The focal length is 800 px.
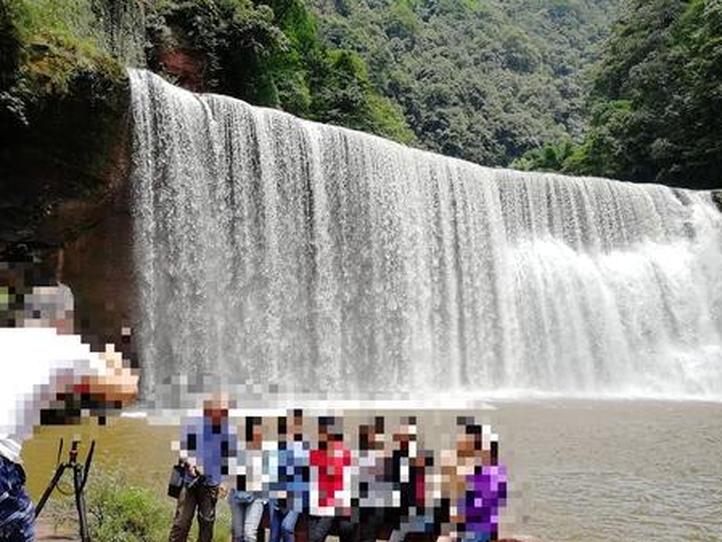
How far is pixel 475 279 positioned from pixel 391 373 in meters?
3.78

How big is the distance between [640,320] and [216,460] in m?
19.7

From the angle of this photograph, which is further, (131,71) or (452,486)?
(131,71)

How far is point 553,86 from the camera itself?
69.4 metres

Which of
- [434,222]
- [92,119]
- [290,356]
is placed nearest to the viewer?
[92,119]

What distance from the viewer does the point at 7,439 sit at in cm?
235

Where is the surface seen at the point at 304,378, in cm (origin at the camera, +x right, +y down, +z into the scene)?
(-113, 213, 1612)

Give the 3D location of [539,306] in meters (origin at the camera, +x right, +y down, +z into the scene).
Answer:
(4.58, 0.88, 21.13)

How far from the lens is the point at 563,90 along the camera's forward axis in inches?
2755

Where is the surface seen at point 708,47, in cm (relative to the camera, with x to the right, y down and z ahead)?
(1236, -800, 2895)

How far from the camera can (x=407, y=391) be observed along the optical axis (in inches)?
671

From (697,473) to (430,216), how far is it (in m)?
11.1

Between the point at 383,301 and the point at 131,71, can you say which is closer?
the point at 131,71

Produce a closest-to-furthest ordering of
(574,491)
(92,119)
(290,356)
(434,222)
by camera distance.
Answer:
(574,491) → (92,119) → (290,356) → (434,222)

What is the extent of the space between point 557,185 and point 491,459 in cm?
1944

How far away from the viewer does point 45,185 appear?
12316mm

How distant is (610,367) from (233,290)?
10.9 meters

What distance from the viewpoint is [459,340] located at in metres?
19.2

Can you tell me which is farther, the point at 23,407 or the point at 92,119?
the point at 92,119

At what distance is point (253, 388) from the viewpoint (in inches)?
177

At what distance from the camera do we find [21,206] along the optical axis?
40.2 ft

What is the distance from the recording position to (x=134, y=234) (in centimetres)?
1401

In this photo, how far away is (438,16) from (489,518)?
2995 inches
